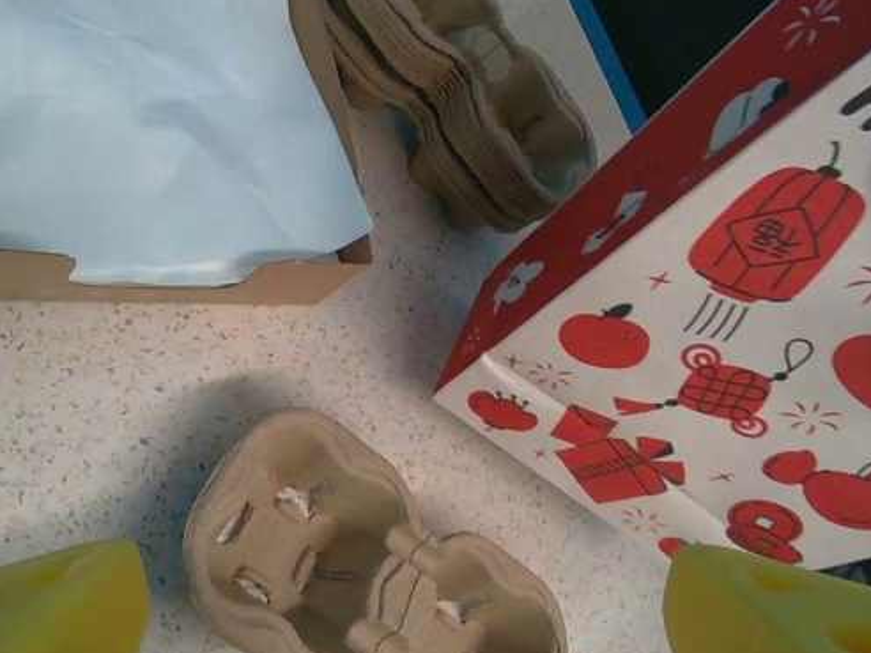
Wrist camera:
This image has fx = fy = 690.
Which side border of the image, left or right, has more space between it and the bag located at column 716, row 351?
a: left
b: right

a

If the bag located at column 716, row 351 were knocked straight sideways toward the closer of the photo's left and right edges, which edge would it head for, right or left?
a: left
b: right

b

